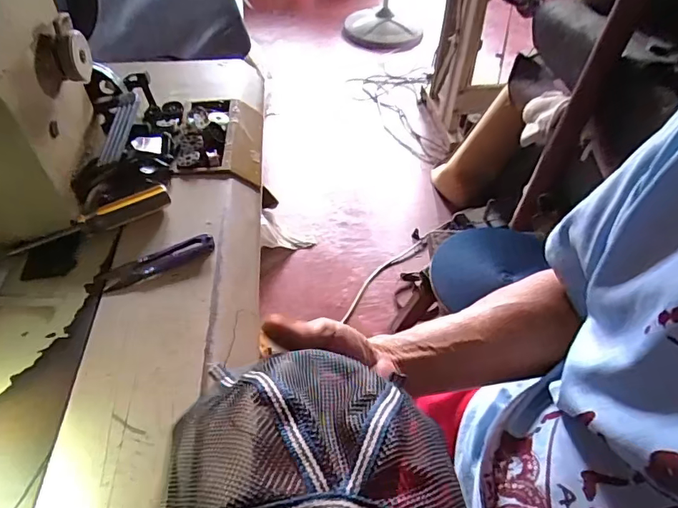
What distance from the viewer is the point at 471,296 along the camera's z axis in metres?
0.796

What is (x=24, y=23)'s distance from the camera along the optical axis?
34.6cm

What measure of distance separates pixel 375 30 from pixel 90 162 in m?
2.369

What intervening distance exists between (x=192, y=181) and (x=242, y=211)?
0.065 m

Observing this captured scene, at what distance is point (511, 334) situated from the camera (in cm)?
40.2

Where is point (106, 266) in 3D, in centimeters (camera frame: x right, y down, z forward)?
(-20.7, 1.1, 39.6)

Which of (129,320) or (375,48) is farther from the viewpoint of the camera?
(375,48)

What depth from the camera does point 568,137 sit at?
34.41 inches

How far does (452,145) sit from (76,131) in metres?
1.625

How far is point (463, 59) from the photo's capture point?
1718mm

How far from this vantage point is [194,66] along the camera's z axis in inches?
25.15

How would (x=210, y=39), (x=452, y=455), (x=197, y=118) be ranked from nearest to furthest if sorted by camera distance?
(x=452, y=455), (x=197, y=118), (x=210, y=39)

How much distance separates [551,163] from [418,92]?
1346 mm

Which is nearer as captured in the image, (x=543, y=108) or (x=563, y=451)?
(x=563, y=451)

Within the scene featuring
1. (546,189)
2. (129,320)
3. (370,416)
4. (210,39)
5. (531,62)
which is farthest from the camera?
(210,39)

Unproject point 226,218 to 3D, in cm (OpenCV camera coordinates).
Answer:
(-11.1, -3.5, 44.6)

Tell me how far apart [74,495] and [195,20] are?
1.241 metres

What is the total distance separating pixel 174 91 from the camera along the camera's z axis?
0.592 metres

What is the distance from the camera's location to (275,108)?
1.980m

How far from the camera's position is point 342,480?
188 millimetres

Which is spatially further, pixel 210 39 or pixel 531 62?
pixel 210 39

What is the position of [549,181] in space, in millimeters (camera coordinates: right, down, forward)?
(394, -138, 927)

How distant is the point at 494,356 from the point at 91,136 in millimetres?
431
